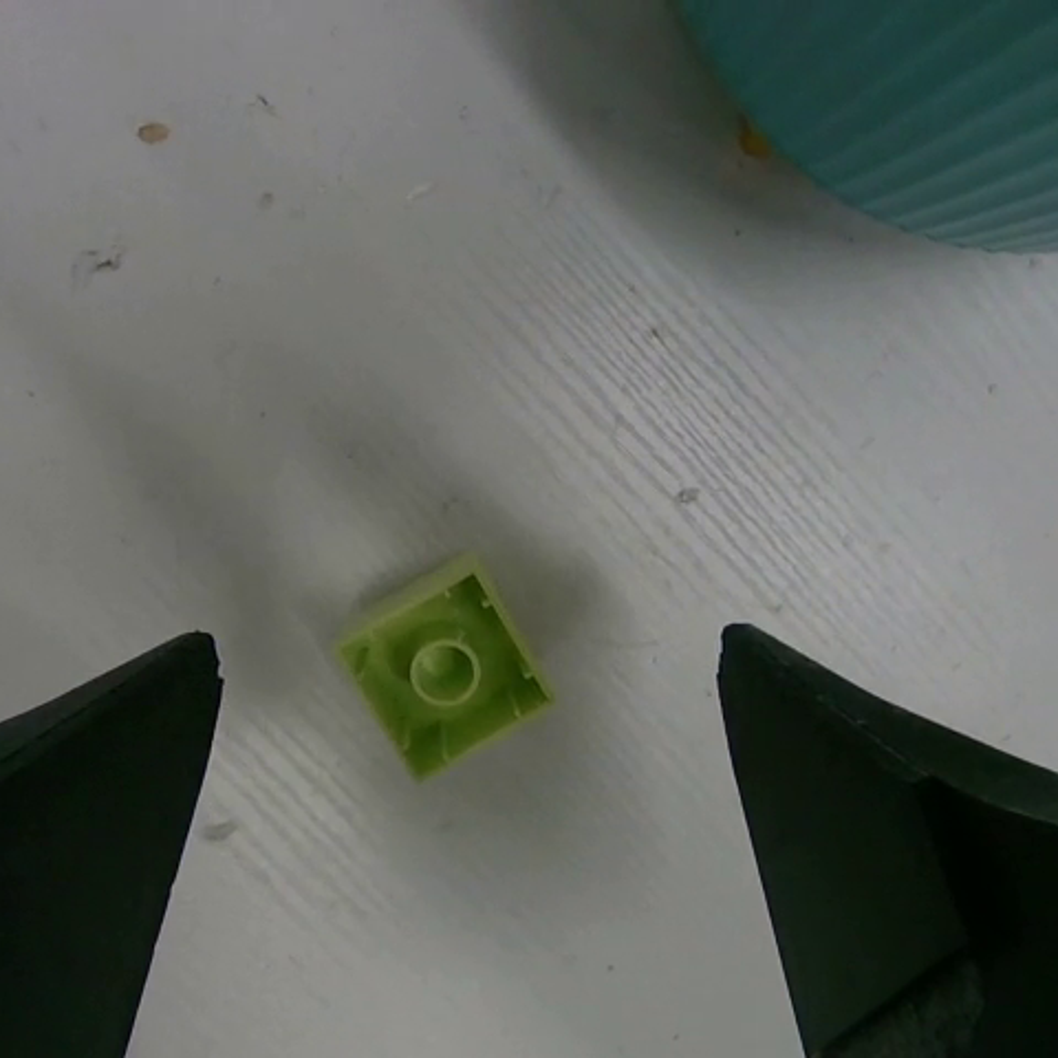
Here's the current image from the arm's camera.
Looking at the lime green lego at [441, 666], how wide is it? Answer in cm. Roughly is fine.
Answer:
3 centimetres
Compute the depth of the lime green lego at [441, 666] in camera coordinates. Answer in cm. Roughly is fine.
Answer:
17 centimetres
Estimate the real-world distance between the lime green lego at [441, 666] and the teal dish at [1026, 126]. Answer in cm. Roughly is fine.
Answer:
12 centimetres
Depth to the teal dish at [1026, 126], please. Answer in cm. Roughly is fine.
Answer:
11 centimetres
